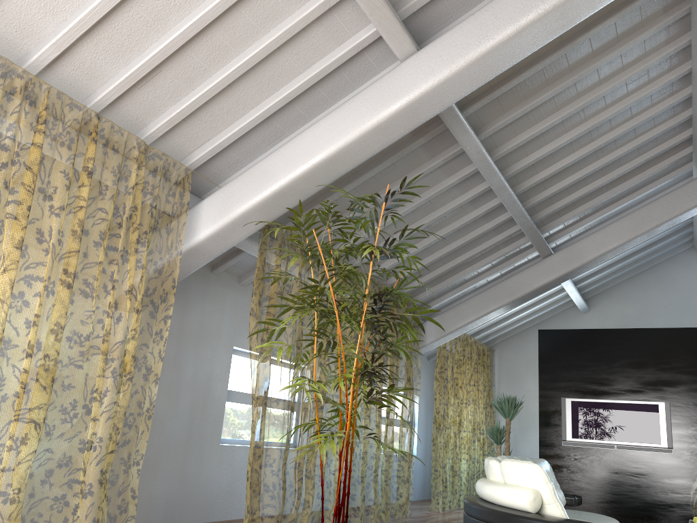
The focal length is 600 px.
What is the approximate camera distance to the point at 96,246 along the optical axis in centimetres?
905

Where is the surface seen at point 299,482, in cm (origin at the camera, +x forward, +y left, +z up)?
(1183, 95, -433)

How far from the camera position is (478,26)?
3688 mm

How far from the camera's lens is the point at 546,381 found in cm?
861

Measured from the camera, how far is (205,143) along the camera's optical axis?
4.35m

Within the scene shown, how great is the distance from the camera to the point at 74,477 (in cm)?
787

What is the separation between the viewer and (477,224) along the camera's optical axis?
678cm

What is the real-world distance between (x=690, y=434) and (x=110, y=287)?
26.3ft

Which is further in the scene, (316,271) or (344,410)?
(316,271)

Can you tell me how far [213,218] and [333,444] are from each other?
1.84 metres

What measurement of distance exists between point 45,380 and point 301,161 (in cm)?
1139

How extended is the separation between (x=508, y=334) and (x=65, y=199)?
295 inches

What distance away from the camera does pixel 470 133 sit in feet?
15.8

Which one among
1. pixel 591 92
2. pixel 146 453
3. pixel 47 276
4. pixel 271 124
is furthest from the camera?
pixel 47 276

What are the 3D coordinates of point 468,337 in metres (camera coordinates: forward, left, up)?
(13.87, -2.76, -1.74)

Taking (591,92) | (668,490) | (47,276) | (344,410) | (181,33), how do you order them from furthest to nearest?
(47,276) → (668,490) → (591,92) → (344,410) → (181,33)

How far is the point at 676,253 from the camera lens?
974 centimetres

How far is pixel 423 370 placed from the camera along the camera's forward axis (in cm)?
1013

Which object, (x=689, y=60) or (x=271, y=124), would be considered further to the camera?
(x=689, y=60)

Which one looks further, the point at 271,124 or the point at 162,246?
the point at 162,246

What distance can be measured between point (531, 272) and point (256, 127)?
14.7 ft

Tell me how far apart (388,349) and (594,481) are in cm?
556

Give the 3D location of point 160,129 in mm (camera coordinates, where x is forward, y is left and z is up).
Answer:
(4009, 1245, 879)
